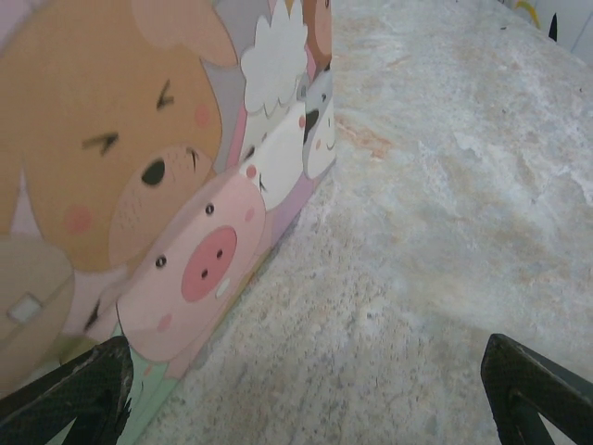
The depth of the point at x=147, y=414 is 4.7 in.
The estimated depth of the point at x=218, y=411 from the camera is 5.0 in.
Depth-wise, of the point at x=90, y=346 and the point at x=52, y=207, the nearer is the point at x=52, y=207.
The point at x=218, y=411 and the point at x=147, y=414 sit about 0.9 in from each other.
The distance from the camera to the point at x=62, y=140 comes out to 2.6 in.
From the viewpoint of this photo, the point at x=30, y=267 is 2.7 in away.
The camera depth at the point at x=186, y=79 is 3.4 in.
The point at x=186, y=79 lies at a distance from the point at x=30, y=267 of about 2.1 in.
